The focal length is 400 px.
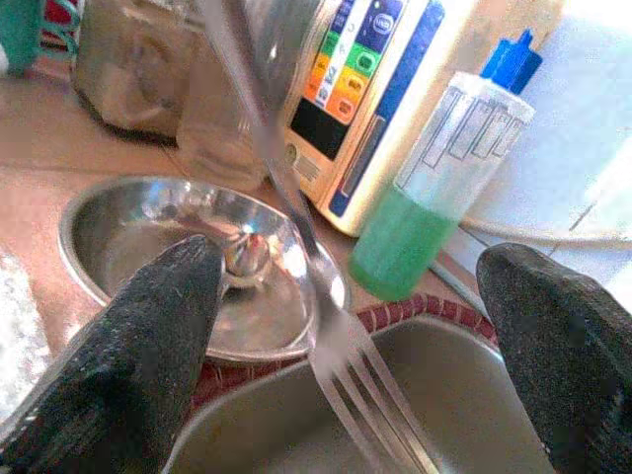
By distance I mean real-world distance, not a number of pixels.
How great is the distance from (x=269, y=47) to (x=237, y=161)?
101 mm

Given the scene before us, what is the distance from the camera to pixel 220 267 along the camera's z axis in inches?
3.85

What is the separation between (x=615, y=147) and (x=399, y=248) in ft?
0.77

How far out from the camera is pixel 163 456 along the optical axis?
0.07m

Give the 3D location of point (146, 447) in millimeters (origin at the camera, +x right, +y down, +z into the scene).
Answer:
(-28, 35, 63)

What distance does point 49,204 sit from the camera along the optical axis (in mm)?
245

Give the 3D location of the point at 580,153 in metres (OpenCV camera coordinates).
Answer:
(0.250, -0.074, 0.376)

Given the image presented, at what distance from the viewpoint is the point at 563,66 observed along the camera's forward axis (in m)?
0.38

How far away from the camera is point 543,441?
7.5 centimetres

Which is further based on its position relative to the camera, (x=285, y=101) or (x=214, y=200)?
(x=285, y=101)

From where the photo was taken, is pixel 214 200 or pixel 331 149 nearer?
pixel 214 200

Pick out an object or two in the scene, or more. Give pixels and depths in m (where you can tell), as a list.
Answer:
- steel fork [336, 346]
- spoon [246, 259]: 0.260 m

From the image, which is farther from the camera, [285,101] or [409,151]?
[285,101]

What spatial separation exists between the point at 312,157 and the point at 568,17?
28.4 cm

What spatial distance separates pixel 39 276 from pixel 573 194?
43.1 centimetres

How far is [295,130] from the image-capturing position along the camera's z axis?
369 millimetres

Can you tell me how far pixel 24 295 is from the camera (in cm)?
16.5

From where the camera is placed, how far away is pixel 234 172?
0.36 metres
